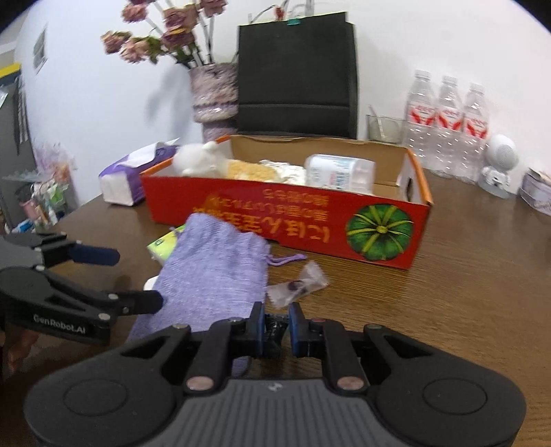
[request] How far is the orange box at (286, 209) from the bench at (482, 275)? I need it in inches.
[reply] It's about 8.8 inches.
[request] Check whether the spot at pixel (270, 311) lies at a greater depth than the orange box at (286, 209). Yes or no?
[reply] No
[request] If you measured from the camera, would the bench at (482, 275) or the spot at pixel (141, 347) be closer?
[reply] The spot at pixel (141, 347) is nearer the lens.
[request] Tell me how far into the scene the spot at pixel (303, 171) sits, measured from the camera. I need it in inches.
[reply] That's 14.9 inches.
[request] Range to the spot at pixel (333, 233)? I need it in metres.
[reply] Approximately 0.231 metres.
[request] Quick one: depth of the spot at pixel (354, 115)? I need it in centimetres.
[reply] That's 44.1 centimetres.
